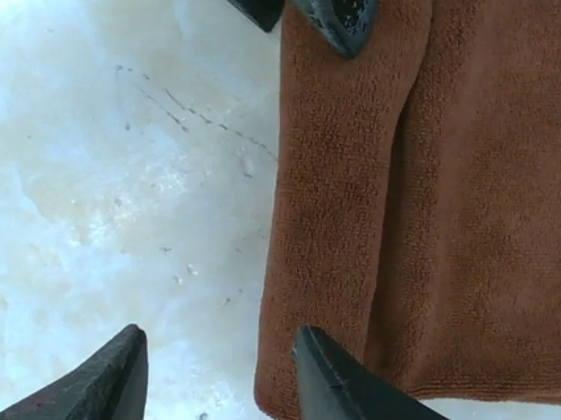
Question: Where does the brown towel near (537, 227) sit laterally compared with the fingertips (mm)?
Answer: right: 109 millimeters

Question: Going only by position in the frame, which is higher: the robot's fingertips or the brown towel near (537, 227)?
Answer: the brown towel near (537, 227)

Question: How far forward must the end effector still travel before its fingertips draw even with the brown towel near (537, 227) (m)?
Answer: 0.057 meters

